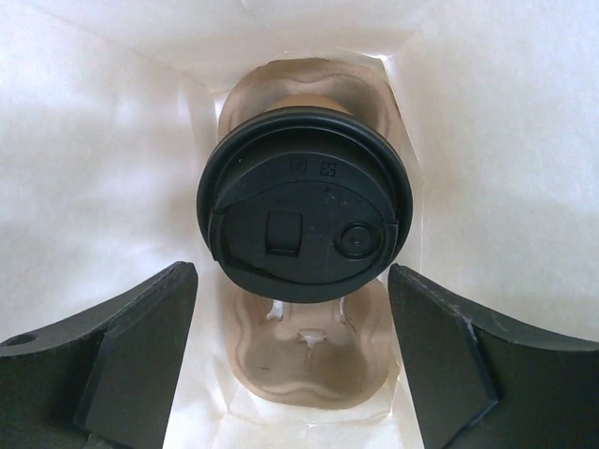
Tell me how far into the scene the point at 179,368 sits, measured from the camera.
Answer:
12.8 centimeters
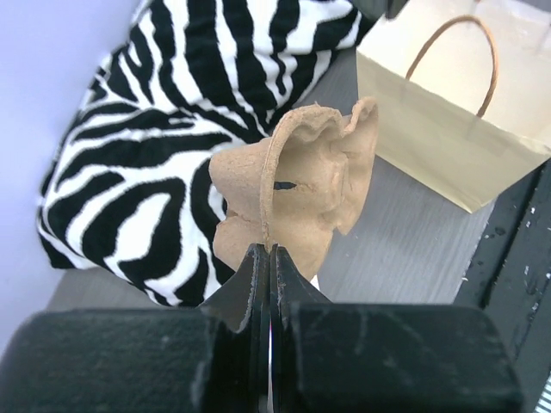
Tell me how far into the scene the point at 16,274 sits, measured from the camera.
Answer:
63.7 centimeters
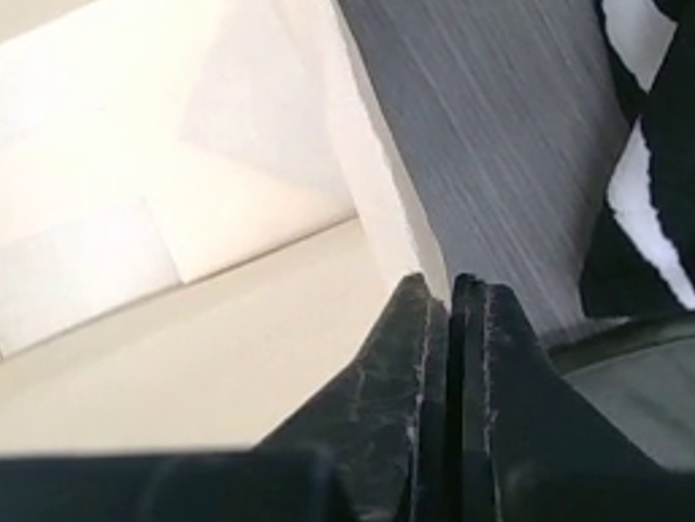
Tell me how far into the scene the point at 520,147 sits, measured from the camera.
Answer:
41.8 centimeters
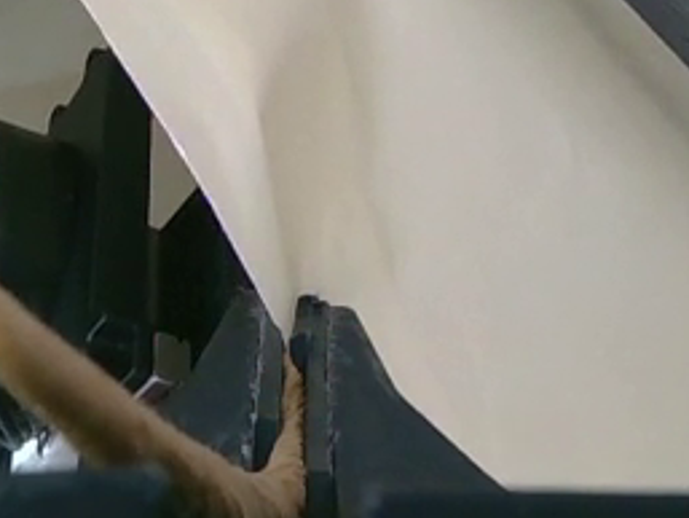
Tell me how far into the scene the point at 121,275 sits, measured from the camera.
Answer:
18.6 centimeters
